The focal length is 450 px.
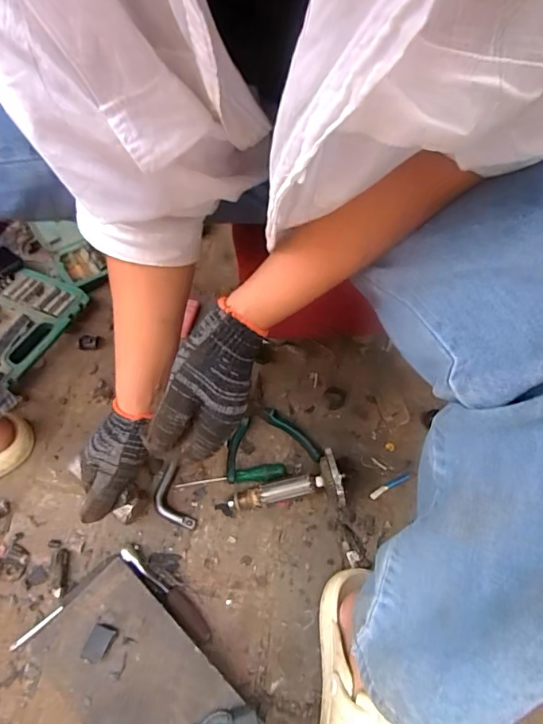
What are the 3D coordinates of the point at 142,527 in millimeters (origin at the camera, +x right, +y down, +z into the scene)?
(-164, 211, 567)

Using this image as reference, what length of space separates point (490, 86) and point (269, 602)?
0.524 meters

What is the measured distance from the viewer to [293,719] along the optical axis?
45.8 centimetres

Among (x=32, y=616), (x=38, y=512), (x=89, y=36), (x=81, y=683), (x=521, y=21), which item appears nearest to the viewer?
(x=521, y=21)

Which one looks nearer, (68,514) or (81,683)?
(81,683)

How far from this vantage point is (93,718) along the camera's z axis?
412mm

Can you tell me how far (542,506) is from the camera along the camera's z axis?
0.232m

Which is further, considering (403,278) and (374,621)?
(374,621)

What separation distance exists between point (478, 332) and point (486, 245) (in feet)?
0.174

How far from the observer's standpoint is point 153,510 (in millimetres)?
578

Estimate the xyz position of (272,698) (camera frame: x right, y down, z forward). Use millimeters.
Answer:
(1, 355, 468)

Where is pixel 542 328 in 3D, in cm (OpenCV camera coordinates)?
(13.7, -1.7, 22.8)

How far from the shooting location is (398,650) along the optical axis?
1.161ft

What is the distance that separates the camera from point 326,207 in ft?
0.992

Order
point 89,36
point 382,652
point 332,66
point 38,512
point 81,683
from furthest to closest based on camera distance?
1. point 38,512
2. point 81,683
3. point 382,652
4. point 89,36
5. point 332,66

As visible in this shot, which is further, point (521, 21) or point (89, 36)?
point (89, 36)

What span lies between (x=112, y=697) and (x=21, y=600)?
0.573 feet

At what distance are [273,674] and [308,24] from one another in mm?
557

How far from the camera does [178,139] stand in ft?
0.920

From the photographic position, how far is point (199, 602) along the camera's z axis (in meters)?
0.519

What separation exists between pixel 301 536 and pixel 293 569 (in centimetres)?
4.2

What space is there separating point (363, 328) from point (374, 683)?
1.621ft

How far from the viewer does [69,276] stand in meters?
0.792
